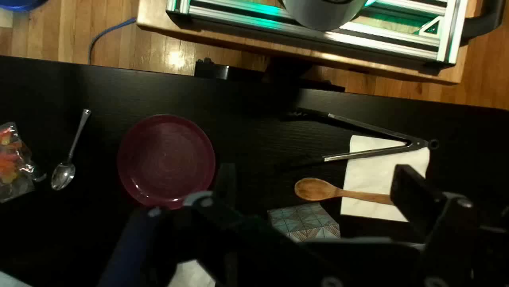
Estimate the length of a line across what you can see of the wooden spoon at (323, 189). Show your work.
Physical span ≈ 17.6 cm
Opposite edges: (294, 188), (377, 193)
Span in the image = √((377 − 294)² + (193 − 188)²) = 83 px
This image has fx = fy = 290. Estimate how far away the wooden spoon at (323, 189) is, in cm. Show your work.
Depth = focal length × physical span ÷ span in the image = 290 × 17.6 ÷ 83 = 61.5 cm
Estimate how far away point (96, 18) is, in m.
1.377
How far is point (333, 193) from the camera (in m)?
0.594
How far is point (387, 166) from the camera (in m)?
0.602
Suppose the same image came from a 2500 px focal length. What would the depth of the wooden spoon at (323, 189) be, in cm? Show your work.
Depth = focal length × physical span ÷ span in the image = 2500 × 17.6 ÷ 83 = 530.1 cm
